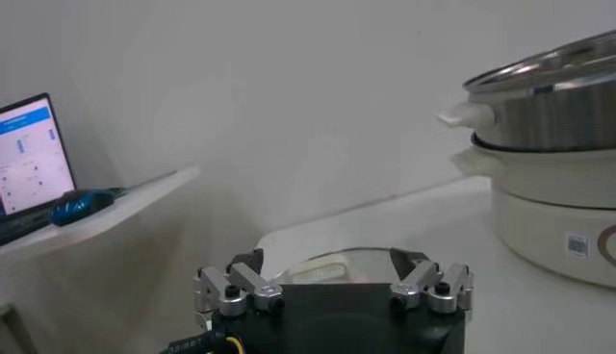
direct distance point (391, 325)–point (297, 209) (inches) ... 25
point (482, 96) distance from lens (inches) ... 13
z offset point (435, 139) from point (237, 296) (inches) ... 21
3D dist point (237, 296) to point (27, 119) (inches) ... 34
